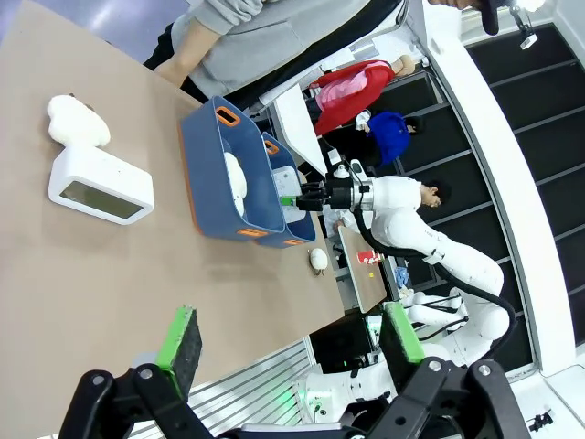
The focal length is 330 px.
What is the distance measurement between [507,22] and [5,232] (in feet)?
16.517

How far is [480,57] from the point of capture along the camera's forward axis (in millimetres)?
3498

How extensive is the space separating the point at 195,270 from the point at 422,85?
428.4 cm

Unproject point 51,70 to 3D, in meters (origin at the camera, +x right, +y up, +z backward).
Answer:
(-0.344, 0.219, -0.347)

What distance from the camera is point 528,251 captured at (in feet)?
11.084

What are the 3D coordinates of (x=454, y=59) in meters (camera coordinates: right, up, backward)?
(2.143, 2.167, -3.629)

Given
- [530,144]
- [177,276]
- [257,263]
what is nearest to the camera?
[177,276]

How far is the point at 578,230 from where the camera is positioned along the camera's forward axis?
310.4cm

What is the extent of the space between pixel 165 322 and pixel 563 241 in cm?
455.8

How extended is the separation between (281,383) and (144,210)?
72.6cm

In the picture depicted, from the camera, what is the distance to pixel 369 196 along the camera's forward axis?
0.768m

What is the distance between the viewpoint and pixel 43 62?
333 millimetres

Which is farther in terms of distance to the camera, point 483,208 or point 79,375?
point 483,208

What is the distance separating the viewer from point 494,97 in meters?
3.480

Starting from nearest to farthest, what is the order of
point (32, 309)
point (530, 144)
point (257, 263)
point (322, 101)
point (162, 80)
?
point (32, 309) < point (162, 80) < point (257, 263) < point (322, 101) < point (530, 144)

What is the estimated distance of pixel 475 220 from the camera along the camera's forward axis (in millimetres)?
3773

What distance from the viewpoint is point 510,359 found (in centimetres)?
364.2

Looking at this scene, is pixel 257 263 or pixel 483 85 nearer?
pixel 257 263

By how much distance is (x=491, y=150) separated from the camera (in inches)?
138.87

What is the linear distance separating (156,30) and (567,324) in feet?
17.809

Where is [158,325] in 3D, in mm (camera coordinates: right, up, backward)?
(-186, -140, -422)

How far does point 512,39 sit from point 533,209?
2331 mm

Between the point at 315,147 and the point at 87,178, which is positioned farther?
the point at 315,147
